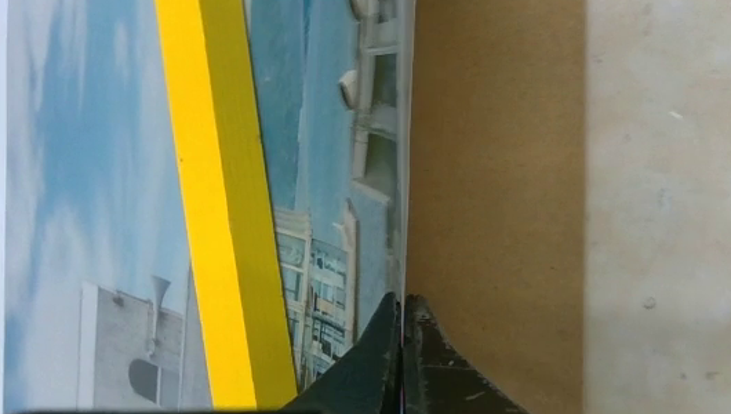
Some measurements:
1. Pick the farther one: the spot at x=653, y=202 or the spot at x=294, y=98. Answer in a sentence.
Seen from the camera, of the spot at x=653, y=202 and the spot at x=294, y=98 the further one is the spot at x=294, y=98.
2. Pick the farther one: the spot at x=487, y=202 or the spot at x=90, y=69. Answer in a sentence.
Seen from the camera, of the spot at x=487, y=202 and the spot at x=90, y=69 the further one is the spot at x=90, y=69.
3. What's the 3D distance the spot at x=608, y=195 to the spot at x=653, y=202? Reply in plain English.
Straight-line distance, the spot at x=608, y=195 to the spot at x=653, y=202: 1.1 centimetres.
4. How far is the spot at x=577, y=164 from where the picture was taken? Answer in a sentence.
The distance between the lens and the spot at x=577, y=164 is 15.4 centimetres.
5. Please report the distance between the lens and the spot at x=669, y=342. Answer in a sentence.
Looking through the camera, the spot at x=669, y=342 is about 14.7 centimetres away.
